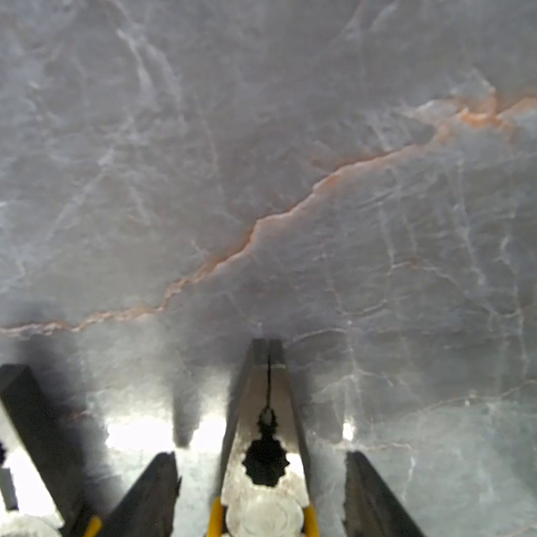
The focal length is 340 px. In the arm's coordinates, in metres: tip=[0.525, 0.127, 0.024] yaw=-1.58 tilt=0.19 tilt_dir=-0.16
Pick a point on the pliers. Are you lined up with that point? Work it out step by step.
Pliers: pixel (35, 523)
Going straight down, the gripper lands at: (257, 476)
Error right in the image ≈ -0.060 m
Error up in the image ≈ -0.009 m
Image right, in the arm's axes = (cos(yaw), sin(yaw)) = (cos(-1.58), sin(-1.58)) = (-0.009, -1.000)
Image up, in the arm's axes = (-sin(yaw), cos(yaw)) = (1.000, -0.009)
Move = error right * image right + error up * image up = -0.060 * (-0.009, -1.000) + (-0.009) * (1.000, -0.009) = (-0.008, 0.060) m
Goal = tip + move = (0.525, 0.127) + (-0.008, 0.060) = (0.517, 0.187) m
Distance to move = sqrt((-0.008)^2 + 0.060^2) = 0.061 m
Lined up (within 0.02 m)? 0.061 >= 0.02, so no
